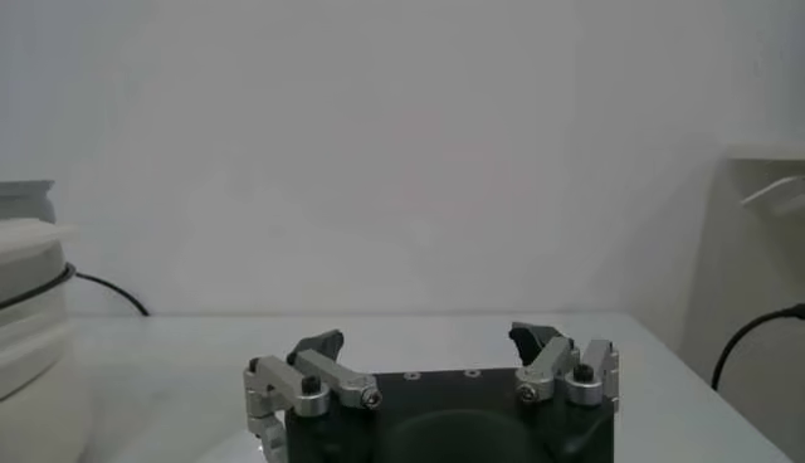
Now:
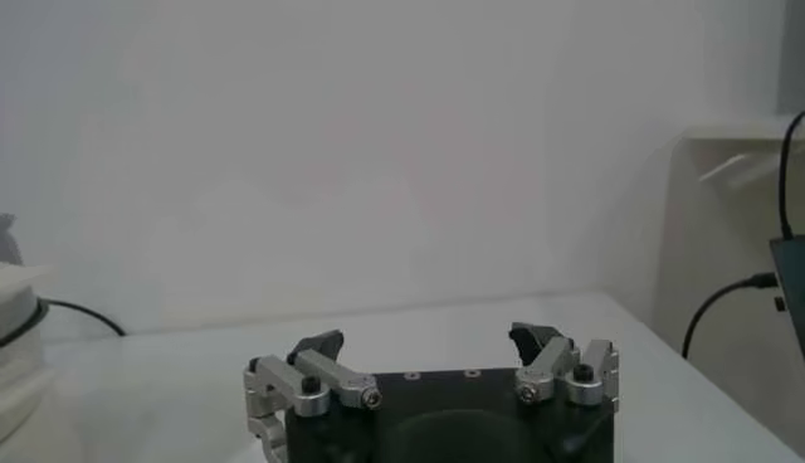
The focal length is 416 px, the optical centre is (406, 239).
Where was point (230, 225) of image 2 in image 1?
[256, 216]
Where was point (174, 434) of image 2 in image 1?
[180, 411]
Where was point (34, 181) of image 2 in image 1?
[79, 160]
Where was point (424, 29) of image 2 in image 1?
[461, 34]
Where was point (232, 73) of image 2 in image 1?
[270, 67]
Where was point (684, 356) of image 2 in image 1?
[713, 387]
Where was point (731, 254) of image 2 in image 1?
[771, 284]
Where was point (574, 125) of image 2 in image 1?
[608, 138]
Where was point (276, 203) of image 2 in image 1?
[302, 196]
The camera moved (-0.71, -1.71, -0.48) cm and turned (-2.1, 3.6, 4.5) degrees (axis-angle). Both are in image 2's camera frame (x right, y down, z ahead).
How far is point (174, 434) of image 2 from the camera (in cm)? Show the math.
Same point in image 1: (180, 411)
Lens distortion: small
Without the rotation = (180, 411) rotated by (2.1, -3.6, -4.5) degrees = (163, 418)
Shift in y = 418 - 434 = -16 px
Pixels from centre = 418 - 239 = 179 px
Depth = (focal length * move down - pixels from centre * move ahead) / shift = (416 * (-1.71) - 179 * (-0.48)) / (-16) = (-711.36 - (-85.92)) / (-16) = -625.44 / (-16) = 39.1 cm
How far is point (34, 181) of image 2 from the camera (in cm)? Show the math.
Same point in image 1: (79, 160)
Lens distortion: small
Without the rotation = (79, 160) rotated by (2.1, -3.6, -4.5) degrees = (26, 168)
Shift in y = 168 - 181 = -13 px
Pixels from centre = 168 - 239 = -71 px
Depth = (focal length * move down - pixels from centre * move ahead) / shift = (416 * (-1.71) - (-71) * (-0.48)) / (-13) = (-711.36 - 34.08) / (-13) = -745.44 / (-13) = 57.3 cm
